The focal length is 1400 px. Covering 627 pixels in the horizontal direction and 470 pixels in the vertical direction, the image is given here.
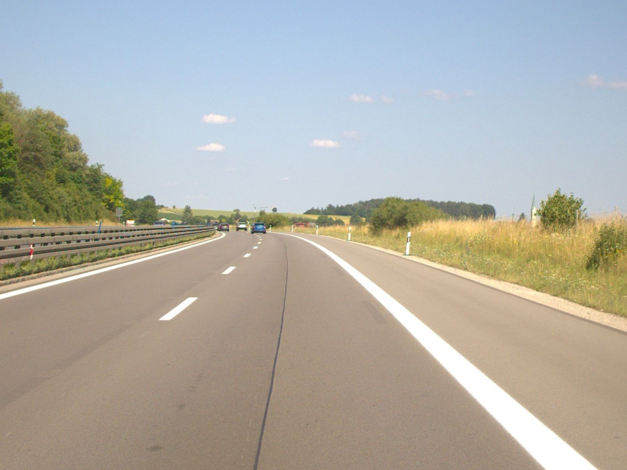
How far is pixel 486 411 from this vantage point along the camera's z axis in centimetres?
1116

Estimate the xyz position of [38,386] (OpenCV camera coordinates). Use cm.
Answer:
(-246, 134, 1250)

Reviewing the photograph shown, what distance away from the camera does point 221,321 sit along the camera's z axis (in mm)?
20416

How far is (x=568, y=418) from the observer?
35.4 feet

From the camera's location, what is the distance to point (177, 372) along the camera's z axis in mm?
13725

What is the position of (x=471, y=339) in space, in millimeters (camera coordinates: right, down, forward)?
(2015, 1320, 17857)

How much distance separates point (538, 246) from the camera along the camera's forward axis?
153ft

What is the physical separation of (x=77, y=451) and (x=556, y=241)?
121ft

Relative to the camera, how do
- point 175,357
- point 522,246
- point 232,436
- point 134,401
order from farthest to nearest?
1. point 522,246
2. point 175,357
3. point 134,401
4. point 232,436

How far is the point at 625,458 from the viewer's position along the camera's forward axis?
9024 millimetres

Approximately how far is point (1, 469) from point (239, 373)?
5.34 metres

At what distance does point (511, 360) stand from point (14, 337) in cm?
631

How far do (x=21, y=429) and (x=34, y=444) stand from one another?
60 cm

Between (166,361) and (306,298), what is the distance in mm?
11849

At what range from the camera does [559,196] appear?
52.0 meters

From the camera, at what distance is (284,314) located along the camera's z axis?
72.5ft

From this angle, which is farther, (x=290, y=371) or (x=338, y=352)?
(x=338, y=352)

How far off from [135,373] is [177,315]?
794cm

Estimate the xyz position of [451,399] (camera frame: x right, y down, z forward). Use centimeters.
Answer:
(118, 139, 1191)

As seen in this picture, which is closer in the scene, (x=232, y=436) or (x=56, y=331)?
(x=232, y=436)

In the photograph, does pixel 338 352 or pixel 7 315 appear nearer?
pixel 338 352

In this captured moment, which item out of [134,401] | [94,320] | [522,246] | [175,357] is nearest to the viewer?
[134,401]

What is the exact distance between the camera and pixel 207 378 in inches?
523
